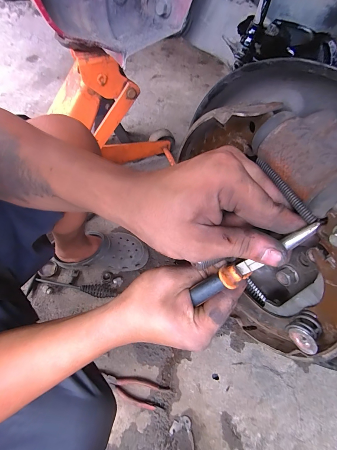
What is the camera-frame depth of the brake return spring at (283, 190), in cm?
15.9
